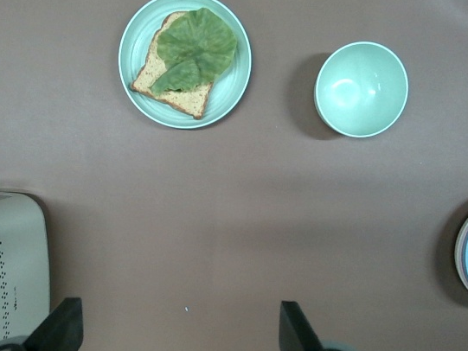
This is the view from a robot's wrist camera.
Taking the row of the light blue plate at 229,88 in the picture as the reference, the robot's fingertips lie below it.
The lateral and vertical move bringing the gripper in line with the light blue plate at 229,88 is 5.2 cm right and 19.1 cm up.
